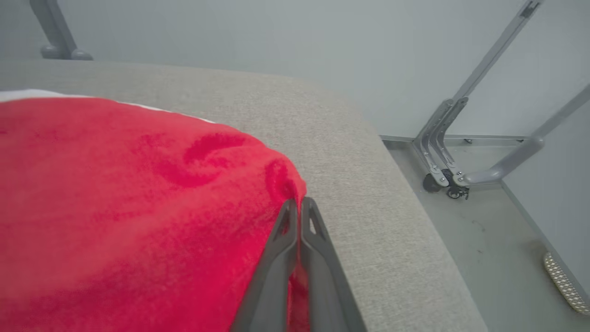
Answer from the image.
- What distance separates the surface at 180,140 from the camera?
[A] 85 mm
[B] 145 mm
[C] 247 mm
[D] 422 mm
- [B] 145 mm
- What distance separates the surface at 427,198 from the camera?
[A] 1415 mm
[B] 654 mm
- [B] 654 mm
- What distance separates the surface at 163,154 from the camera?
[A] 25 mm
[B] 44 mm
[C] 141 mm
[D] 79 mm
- [C] 141 mm
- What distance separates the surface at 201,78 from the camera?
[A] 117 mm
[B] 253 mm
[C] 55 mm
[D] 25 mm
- [B] 253 mm
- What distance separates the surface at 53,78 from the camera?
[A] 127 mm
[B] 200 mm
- [B] 200 mm
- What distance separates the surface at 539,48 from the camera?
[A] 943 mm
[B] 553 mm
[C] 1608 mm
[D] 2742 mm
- [B] 553 mm
